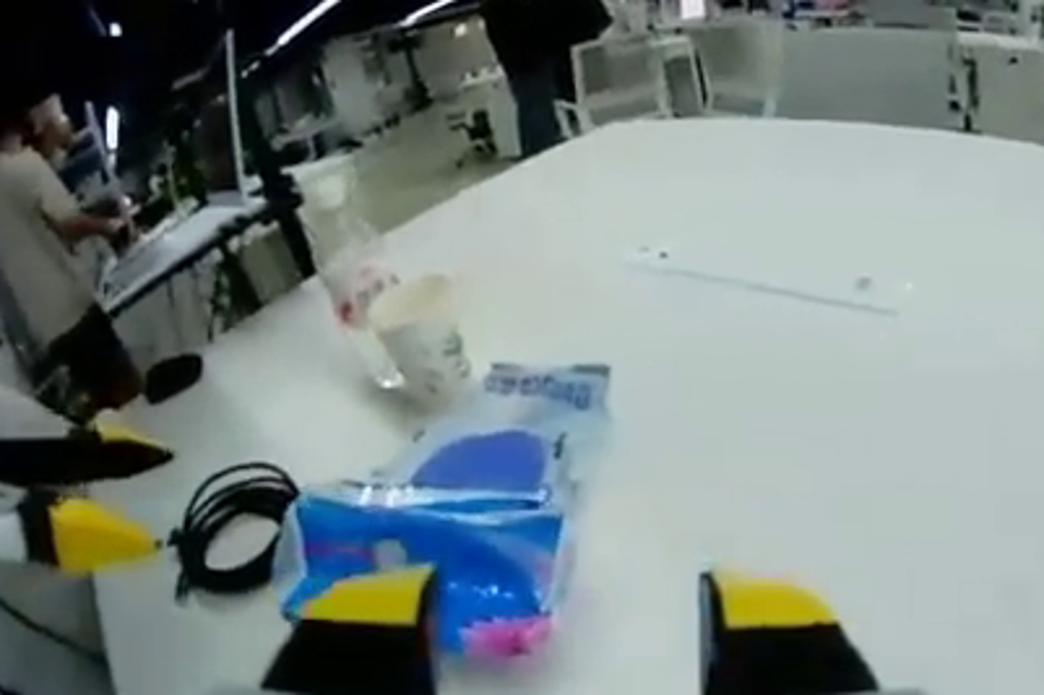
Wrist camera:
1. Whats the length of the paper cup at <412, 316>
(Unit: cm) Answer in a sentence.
The longest measurement of the paper cup at <412, 316> is around 9.3 centimetres.
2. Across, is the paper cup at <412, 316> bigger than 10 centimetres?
No
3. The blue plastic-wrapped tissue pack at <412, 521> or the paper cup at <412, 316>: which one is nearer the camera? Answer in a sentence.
Between the blue plastic-wrapped tissue pack at <412, 521> and the paper cup at <412, 316>, the lens is nearest to the blue plastic-wrapped tissue pack.
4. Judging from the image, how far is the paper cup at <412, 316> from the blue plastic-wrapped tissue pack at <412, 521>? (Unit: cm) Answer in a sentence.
The segment joining the paper cup at <412, 316> and the blue plastic-wrapped tissue pack at <412, 521> has a length of 16.5 centimetres.
